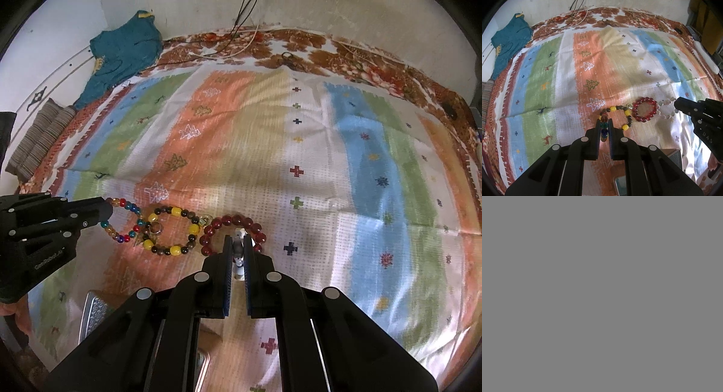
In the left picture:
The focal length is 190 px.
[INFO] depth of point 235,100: 34.9cm
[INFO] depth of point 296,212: 21.8cm
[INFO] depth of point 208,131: 30.9cm
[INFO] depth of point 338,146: 27.0cm
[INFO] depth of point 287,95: 34.4cm
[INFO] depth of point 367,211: 20.7cm
